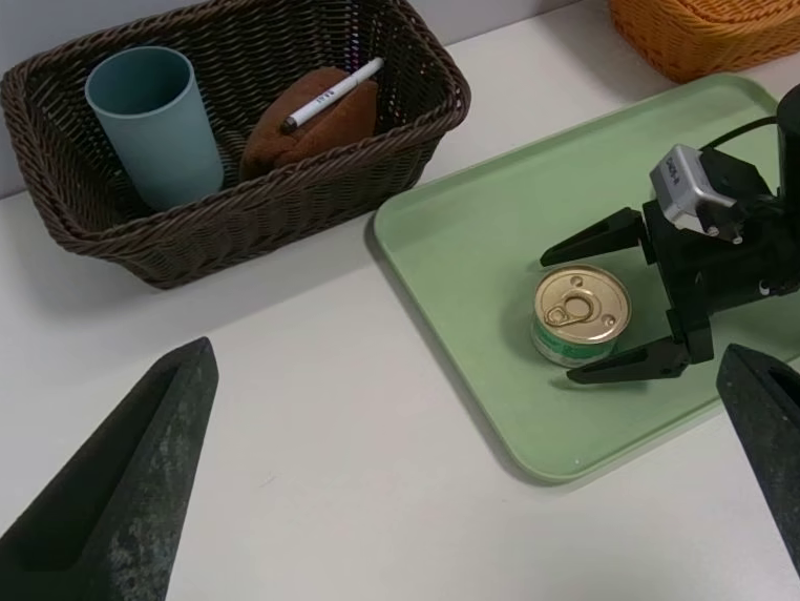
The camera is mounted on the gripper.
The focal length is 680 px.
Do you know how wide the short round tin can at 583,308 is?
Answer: 2.4 inches, roughly.
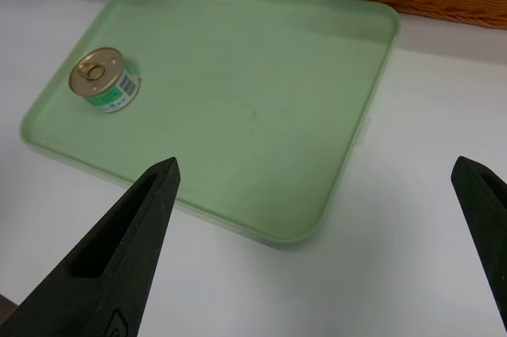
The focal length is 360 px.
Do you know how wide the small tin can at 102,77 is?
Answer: 3.0 inches, roughly.
